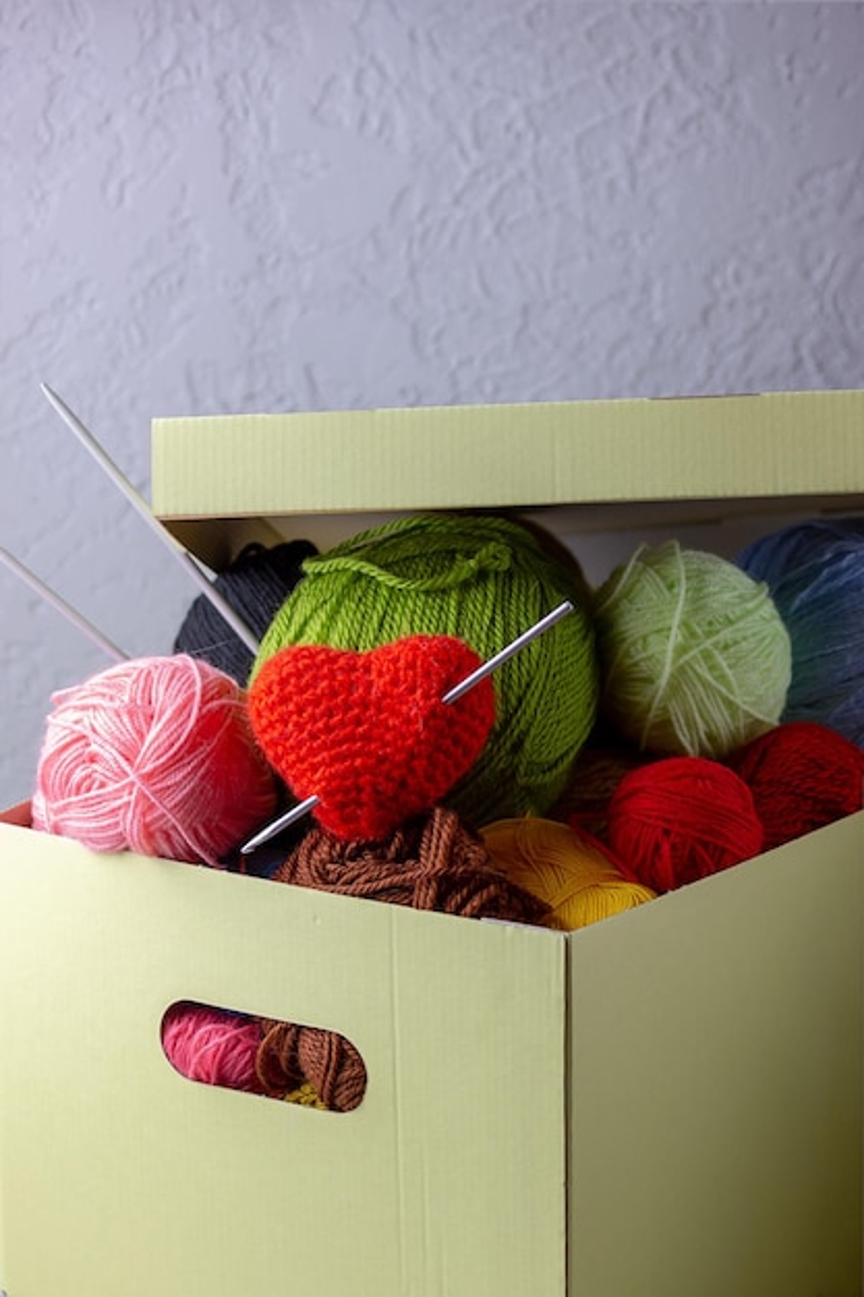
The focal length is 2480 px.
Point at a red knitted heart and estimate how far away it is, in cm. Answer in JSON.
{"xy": [371, 728], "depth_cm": 102.1}
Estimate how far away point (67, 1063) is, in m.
1.098
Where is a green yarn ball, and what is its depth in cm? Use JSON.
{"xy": [481, 614], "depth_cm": 112.8}
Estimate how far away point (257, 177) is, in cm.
145.7
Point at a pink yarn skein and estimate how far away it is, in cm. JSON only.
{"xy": [154, 763], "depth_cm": 106.7}
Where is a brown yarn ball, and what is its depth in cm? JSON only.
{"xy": [415, 871], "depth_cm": 101.5}
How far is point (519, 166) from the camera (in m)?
1.429
